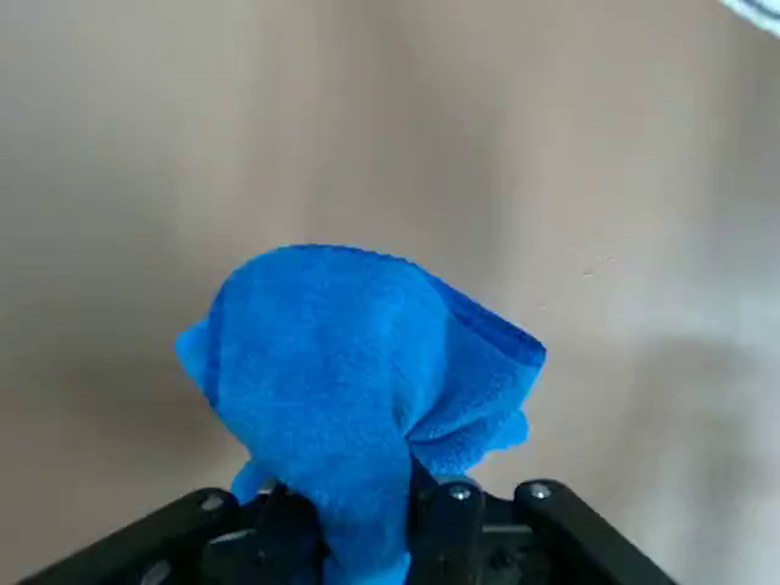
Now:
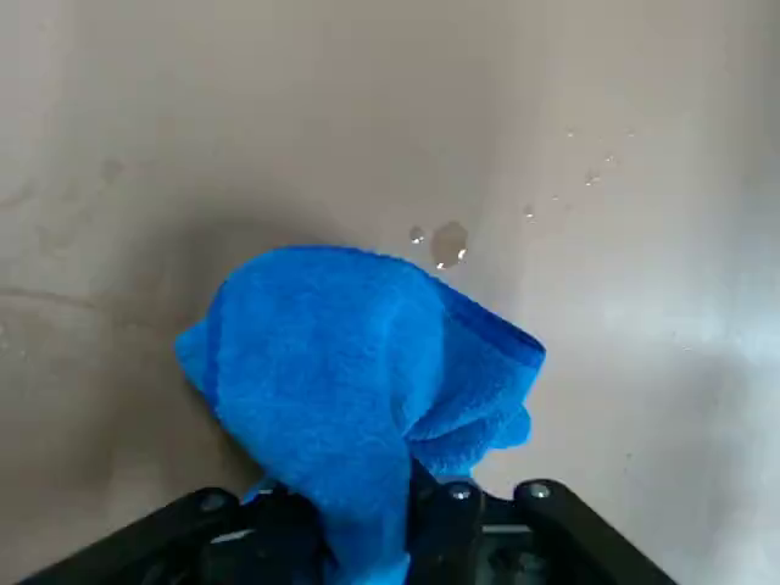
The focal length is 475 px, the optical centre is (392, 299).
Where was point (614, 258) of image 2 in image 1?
[588, 328]
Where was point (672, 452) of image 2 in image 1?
[651, 466]
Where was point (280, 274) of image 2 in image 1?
moved
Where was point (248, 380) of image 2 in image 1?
moved
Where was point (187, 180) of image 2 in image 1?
hidden
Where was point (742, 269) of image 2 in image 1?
[709, 319]
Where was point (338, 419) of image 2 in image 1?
moved
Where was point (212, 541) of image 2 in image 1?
on the gripper
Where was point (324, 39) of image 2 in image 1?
[385, 234]
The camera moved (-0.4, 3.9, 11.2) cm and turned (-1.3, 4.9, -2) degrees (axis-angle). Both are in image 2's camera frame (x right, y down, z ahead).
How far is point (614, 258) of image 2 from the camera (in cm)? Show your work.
Same point in image 1: (588, 328)
Lens distortion: small
Without the rotation = (588, 328) rotated by (1.3, -4.9, 2) degrees = (541, 322)
Disparity in x = 541 - 614 = -73 px
Pixels from centre = 541 - 392 = 149 px
Depth = (focal length * move right - pixels from centre * move ahead) / disparity = (475 * (-0.4) - 149 * 11.2) / (-73) = (-190 - 1668.8) / (-73) = -1858.8 / (-73) = 25.5 cm
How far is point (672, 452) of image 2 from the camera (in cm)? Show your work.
Same point in image 1: (651, 466)
Lens distortion: small
Without the rotation = (651, 466) rotated by (1.3, -4.9, 2) degrees = (593, 455)
Disparity in x = 593 - 672 = -79 px
Pixels from centre = 593 - 392 = 201 px
Depth = (focal length * move right - pixels from centre * move ahead) / disparity = (475 * (-0.4) - 201 * 11.2) / (-79) = (-190 - 2251.2) / (-79) = -2441.2 / (-79) = 30.9 cm
